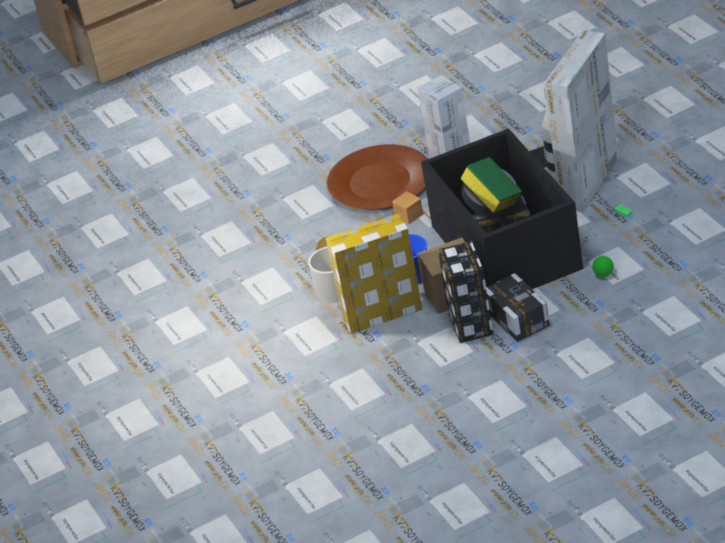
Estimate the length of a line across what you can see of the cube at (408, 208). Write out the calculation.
Real size ≈ 5.8 cm
Edge pixels: (400, 196), (416, 219)
Size in pixels = √((416 - 400)² + (219 - 196)²) = 28 px
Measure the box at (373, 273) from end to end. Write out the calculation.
Real size ≈ 16.2 cm
Edge pixels: (334, 281), (414, 265)
Size in pixels = √((414 - 334)² + (281 - 265)²) = 82 px
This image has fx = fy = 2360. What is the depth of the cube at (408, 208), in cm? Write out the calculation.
Distance = focal length · real size / size in pixels = 2360 · 5.8 / 28 = 488.9 cm
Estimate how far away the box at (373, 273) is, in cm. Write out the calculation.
Distance = focal length · real size / size in pixels = 2360 · 16.2 / 82 = 466.2 cm
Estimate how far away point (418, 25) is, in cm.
552.3
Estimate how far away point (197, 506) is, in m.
4.382
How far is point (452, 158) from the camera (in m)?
4.832
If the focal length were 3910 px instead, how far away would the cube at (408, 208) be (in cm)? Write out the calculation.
Distance = focal length · real size / size in pixels = 3910 · 5.8 / 28 = 809.9 cm
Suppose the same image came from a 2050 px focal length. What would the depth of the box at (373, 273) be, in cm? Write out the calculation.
Distance = focal length · real size / size in pixels = 2050 · 16.2 / 82 = 405.0 cm
